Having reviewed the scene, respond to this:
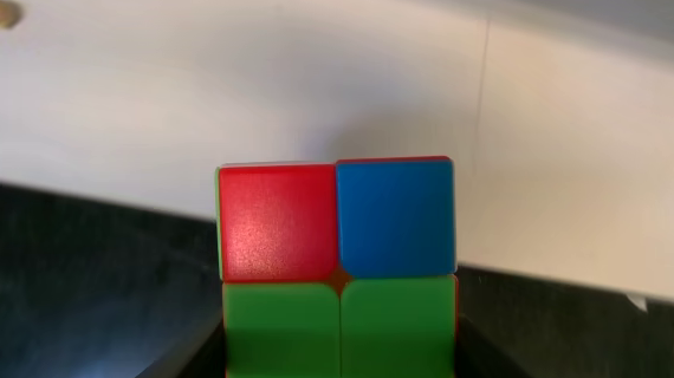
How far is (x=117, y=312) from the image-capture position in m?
0.245

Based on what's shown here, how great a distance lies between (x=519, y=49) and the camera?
226 mm

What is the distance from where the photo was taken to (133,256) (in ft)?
0.831

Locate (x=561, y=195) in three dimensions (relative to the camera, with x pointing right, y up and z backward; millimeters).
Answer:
(125, -4, -213)

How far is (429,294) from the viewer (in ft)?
0.261

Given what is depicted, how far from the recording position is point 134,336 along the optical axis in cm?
24.4

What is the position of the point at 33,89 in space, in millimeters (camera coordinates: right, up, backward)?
(-138, 46, -178)

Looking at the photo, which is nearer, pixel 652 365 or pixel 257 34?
pixel 257 34

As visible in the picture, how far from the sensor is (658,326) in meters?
0.303

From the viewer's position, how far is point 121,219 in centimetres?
25.7

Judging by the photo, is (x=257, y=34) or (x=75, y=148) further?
(x=257, y=34)

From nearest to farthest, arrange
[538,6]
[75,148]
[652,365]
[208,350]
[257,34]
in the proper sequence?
[208,350] < [75,148] < [257,34] < [538,6] < [652,365]

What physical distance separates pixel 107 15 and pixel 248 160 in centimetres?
9.9

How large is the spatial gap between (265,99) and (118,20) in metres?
0.080

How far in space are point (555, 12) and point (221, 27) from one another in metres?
0.196

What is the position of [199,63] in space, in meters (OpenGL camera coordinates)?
(-0.068, 0.062, -0.193)

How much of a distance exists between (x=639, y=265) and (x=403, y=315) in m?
0.207

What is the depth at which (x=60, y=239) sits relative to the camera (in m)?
0.249

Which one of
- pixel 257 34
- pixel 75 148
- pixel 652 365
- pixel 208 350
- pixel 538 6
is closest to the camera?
pixel 208 350

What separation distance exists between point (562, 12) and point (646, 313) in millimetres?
245

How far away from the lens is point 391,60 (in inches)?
8.30

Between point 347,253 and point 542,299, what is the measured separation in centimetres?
27.2

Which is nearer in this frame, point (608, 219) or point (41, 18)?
point (41, 18)
